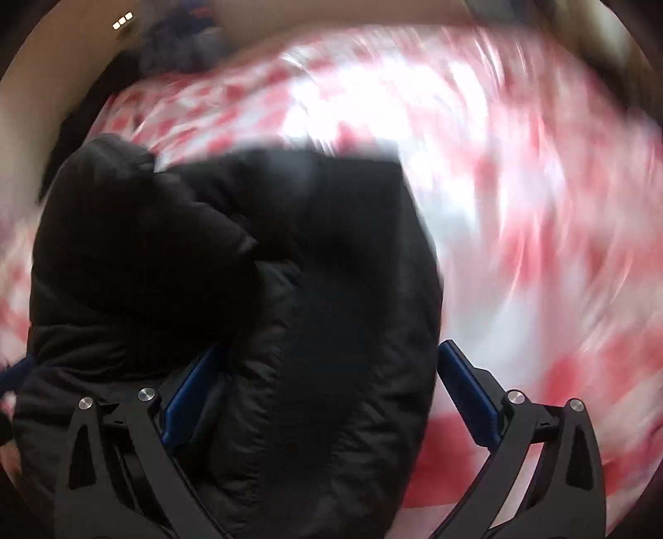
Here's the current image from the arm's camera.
Depth estimate for the spot at (299, 137), please. -> 34.6 centimetres
How much farther off is the spot at (214, 76) than the spot at (482, 308)? -> 42.4 centimetres
Quick one: depth of the spot at (404, 129)? -> 29.5 centimetres
